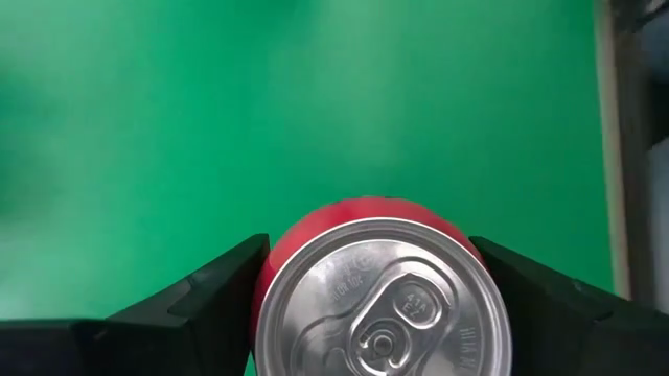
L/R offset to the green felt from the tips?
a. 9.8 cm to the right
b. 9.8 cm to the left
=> b. 9.8 cm to the left
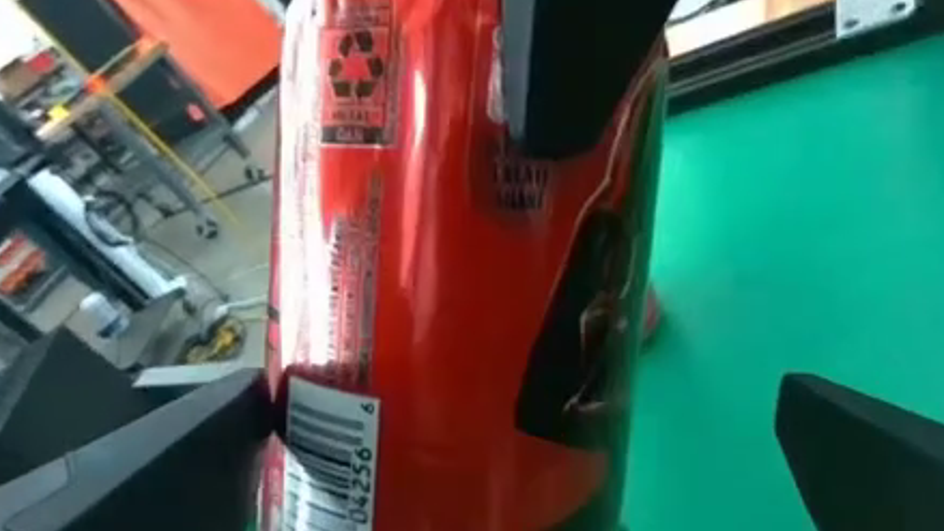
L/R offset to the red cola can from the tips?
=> 1.0 cm to the left
